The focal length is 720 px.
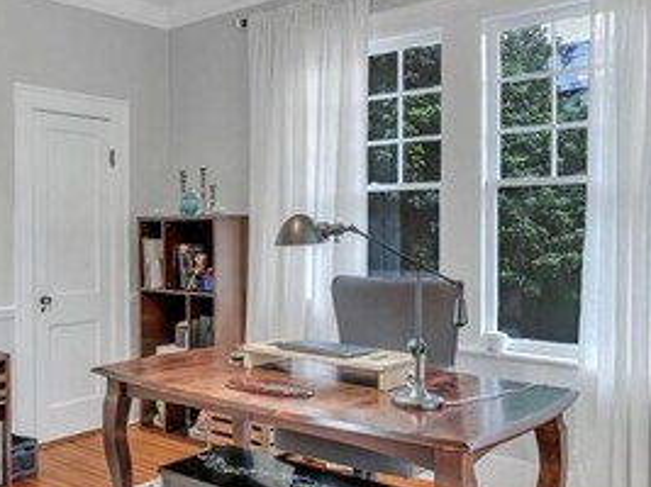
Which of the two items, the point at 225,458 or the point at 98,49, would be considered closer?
the point at 225,458

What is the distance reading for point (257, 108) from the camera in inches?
164

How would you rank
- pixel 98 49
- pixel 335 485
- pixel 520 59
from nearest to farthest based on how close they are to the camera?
1. pixel 335 485
2. pixel 520 59
3. pixel 98 49

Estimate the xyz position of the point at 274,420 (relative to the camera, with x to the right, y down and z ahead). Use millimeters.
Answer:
(-154, 487, 2013)

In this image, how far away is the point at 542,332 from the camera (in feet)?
11.6

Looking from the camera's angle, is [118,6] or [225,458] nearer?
[225,458]

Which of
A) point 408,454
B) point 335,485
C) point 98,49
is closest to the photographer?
point 408,454

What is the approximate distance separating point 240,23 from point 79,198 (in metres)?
1.42

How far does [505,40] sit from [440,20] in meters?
0.32

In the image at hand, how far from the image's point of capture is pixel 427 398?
2147mm

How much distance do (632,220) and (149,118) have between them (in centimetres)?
282

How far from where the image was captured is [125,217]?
14.4 feet

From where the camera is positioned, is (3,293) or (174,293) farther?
(174,293)

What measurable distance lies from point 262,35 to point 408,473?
8.58ft

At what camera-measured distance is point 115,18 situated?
431cm

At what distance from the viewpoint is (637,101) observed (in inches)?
123

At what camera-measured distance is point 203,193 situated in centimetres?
453

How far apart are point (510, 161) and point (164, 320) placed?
233cm

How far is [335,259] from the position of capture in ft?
12.7

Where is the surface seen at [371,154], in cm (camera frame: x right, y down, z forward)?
(21, -48, 395)

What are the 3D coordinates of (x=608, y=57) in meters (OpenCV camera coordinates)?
(1.10, -0.76, 3.20)

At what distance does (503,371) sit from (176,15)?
292cm

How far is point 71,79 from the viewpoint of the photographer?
4.04 m
